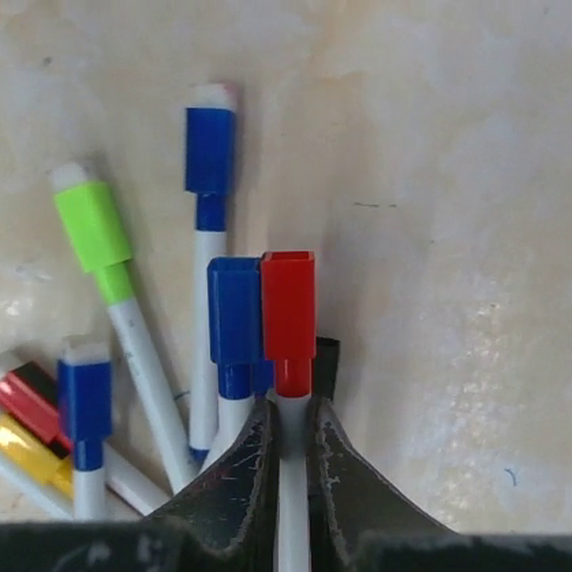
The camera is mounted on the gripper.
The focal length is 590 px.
Camera distance of the red cap located at 287,266? Tell me briefly.
The camera sees the red cap located at 287,266 at a depth of 5.1 inches.
Camera distance of the pen located at 210,123? Tell me briefly.
The camera sees the pen located at 210,123 at a depth of 6.3 inches.
Camera distance of the blue cap located at 231,273? Tell me briefly.
The camera sees the blue cap located at 231,273 at a depth of 5.2 inches.
What would a ruler say the red cap located at 287,266 is, lengthwise? Tell me briefly.
The span of the red cap located at 287,266 along its longest direction is 1.3 inches.
